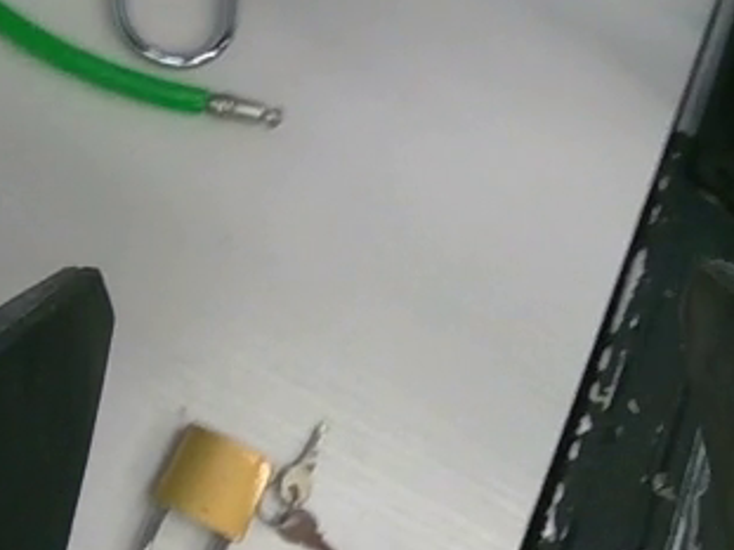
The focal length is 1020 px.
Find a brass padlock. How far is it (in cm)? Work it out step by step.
Location: (208, 489)
Edges: (153, 497), (240, 540)
Apparent size = √((240 − 153)² + (540 − 497)²) = 97 px
Physical size ≈ 3.5 cm
Depth = focal length × physical size / apparent size = 1020 × 3.5 / 97 = 36.8 cm
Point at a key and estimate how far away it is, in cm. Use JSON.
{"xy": [300, 532], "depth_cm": 38.9}
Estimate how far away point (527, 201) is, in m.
0.49
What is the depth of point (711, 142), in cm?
53.9
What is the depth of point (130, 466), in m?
0.38
